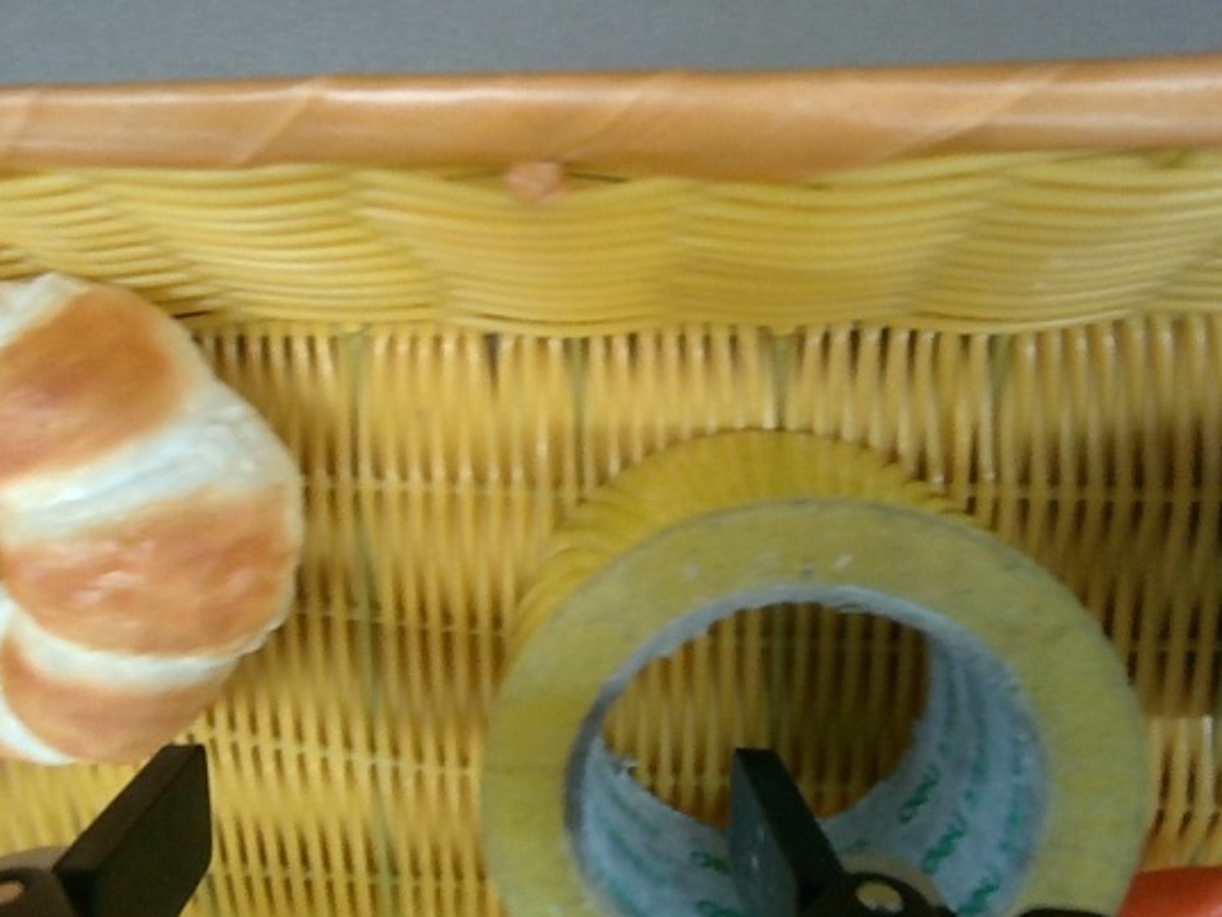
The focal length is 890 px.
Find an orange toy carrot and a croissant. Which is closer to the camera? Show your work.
Orange toy carrot: pixel (1184, 911), depth ≈ 17.9 cm
Croissant: pixel (140, 489), depth ≈ 15.0 cm
Comparison: 15.0 < 17.9
Closer: croissant
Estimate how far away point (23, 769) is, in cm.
21.0
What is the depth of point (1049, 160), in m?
0.116
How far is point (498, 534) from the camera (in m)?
0.193
